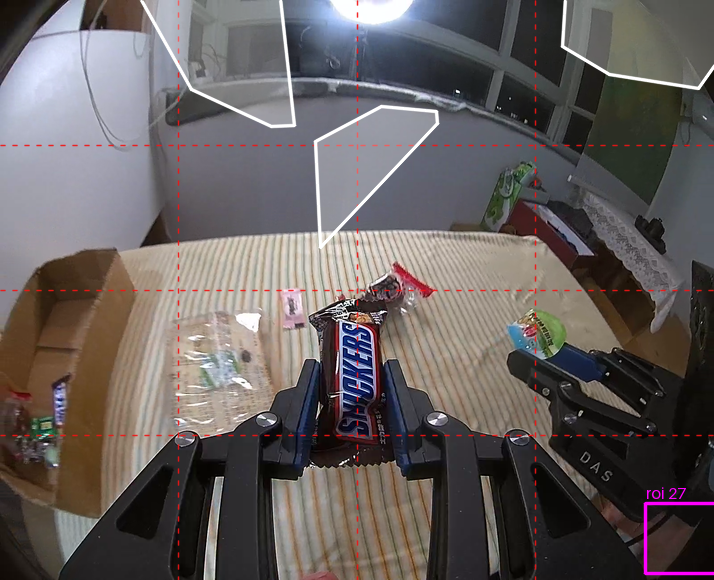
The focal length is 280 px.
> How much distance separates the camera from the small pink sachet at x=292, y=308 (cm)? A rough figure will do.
26cm.
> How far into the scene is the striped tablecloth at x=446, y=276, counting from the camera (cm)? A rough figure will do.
33cm.
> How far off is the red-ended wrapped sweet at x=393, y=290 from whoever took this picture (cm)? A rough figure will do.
26cm.
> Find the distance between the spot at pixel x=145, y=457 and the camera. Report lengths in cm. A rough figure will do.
14cm.
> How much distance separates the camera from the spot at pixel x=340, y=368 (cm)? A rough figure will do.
10cm.
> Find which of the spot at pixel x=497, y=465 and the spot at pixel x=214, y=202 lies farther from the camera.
The spot at pixel x=214, y=202.
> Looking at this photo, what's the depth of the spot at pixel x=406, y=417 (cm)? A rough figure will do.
8cm.
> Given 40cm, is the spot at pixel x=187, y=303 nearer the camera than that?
Yes.
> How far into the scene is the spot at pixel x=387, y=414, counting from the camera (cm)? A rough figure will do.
10cm.
